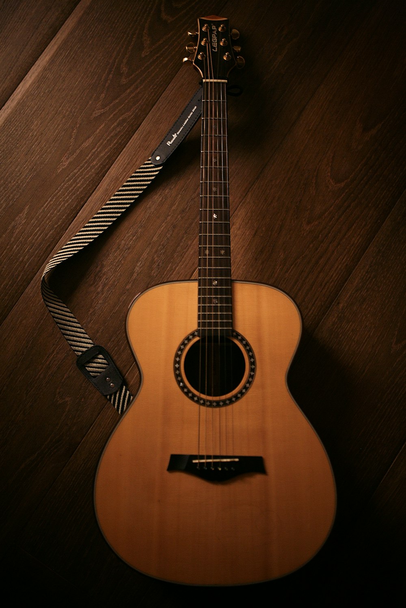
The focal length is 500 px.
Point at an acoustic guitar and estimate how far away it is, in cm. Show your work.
Position in the image: (214, 403)
Edges: (214, 20), (214, 582)
Apparent size = 582 - 20 = 562 px
True size ≈ 91.1 cm
Depth = focal length · true size / apparent size = 500 · 91.1 / 562 = 81.0 cm
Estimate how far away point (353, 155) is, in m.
1.04
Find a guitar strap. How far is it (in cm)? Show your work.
Position in the image: (94, 228)
Edges: (80, 369), (199, 89)
Apparent size = √((199 - 80)² + (369 - 89)²) = 304 px
True size ≈ 60.7 cm
Depth = focal length · true size / apparent size = 500 · 60.7 / 304 = 99.8 cm
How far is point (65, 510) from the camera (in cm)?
95.1
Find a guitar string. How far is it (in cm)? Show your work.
Position in the image: (210, 250)
Edges: (210, 46), (213, 465)
Apparent size = √((213 - 210)² + (465 - 46)²) = 419 px
True size ≈ 75.5 cm
Depth = focal length · true size / apparent size = 500 · 75.5 / 419 = 90.1 cm
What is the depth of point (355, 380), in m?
0.98
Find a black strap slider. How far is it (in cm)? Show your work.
Position in the image: (107, 374)
Edges: (85, 350), (116, 391)
Apparent size = √((116 - 85)² + (391 - 350)²) = 51 px
True size ≈ 9.9 cm
Depth = focal length · true size / apparent size = 500 · 9.9 / 51 = 97.1 cm
